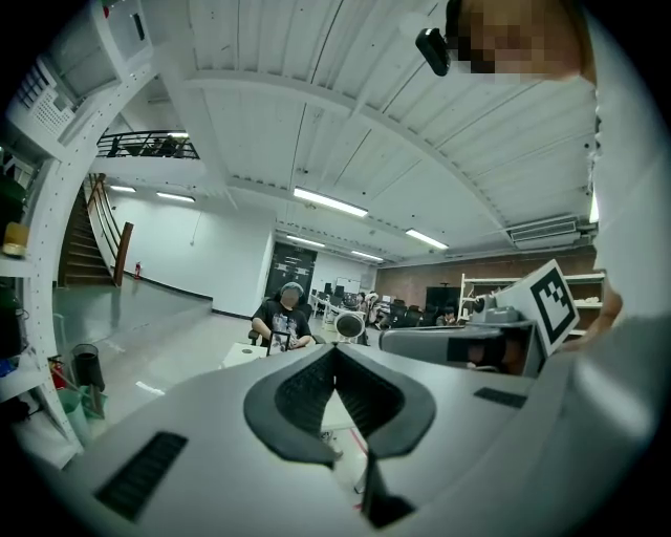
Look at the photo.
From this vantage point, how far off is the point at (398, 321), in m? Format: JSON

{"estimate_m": 4.304}

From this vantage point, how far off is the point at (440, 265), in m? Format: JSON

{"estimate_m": 4.316}

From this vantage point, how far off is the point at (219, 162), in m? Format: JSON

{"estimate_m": 1.969}

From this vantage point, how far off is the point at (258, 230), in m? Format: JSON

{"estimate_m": 3.848}

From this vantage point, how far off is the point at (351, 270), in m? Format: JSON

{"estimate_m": 5.194}

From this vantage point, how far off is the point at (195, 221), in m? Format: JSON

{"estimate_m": 3.226}

